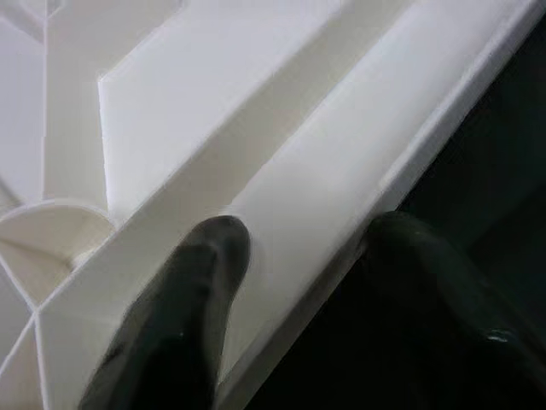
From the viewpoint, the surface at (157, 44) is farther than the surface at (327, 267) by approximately 124 millimeters.
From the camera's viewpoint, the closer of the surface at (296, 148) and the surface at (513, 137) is the surface at (513, 137).
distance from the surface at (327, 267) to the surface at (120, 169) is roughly 124 millimeters
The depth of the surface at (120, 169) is 169 millimeters.
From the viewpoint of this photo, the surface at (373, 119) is 125 millimeters away.
